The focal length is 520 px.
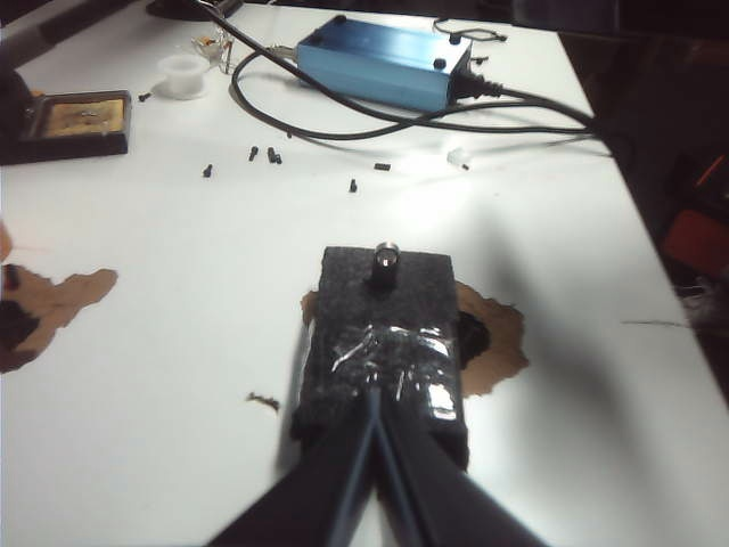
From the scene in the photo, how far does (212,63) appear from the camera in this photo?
497 mm

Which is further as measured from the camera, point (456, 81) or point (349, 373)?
point (456, 81)

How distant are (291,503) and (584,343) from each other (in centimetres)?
24.2

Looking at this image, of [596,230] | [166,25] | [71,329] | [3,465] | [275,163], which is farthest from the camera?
[166,25]

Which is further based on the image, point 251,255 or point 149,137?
point 149,137

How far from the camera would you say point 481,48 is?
0.555 metres

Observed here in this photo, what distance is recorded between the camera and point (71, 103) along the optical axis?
402 mm

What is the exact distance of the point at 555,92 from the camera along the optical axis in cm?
48.6

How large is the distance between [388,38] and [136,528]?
1.436 ft

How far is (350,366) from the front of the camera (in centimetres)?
21.8

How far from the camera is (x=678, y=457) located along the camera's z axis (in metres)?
0.225

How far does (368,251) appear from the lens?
0.270 metres

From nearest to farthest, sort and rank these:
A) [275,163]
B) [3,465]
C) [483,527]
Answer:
[483,527]
[3,465]
[275,163]

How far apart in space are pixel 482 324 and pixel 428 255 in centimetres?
4.7

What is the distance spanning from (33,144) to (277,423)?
27.9 centimetres

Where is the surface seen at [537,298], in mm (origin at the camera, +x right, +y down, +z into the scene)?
(92, 13, 294)

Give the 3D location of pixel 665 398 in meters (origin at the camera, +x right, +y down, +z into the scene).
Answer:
(0.139, 0.059, 0.248)

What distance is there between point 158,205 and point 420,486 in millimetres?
313

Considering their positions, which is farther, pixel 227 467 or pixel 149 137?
pixel 149 137

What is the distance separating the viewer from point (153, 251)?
303 mm

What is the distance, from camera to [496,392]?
0.807 ft

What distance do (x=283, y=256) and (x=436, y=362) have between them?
127 mm

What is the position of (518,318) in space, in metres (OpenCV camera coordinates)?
(0.079, 0.024, 0.282)
